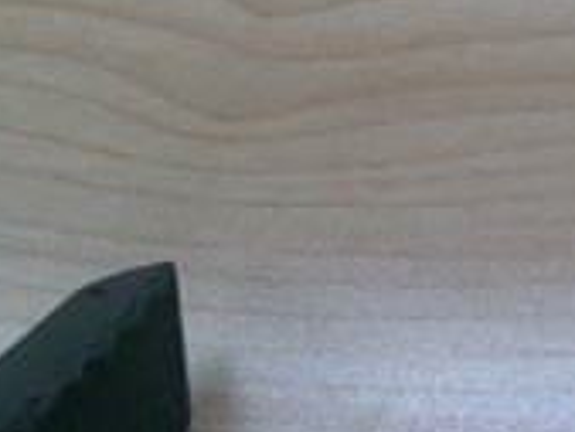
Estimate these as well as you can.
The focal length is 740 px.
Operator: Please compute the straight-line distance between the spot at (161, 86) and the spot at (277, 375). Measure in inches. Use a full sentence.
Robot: In the real scene, the spot at (161, 86) and the spot at (277, 375) are separated by 2.3 in, point to point.
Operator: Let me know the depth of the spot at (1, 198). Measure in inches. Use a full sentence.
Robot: The distance from the camera to the spot at (1, 198) is 5.2 in.
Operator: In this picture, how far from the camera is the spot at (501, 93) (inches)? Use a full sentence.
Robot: The spot at (501, 93) has a depth from the camera of 5.0 in.
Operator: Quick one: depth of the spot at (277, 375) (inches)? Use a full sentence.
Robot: The camera is separated from the spot at (277, 375) by 4.3 in.
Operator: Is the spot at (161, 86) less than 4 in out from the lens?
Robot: No
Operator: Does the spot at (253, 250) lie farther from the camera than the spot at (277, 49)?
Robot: No
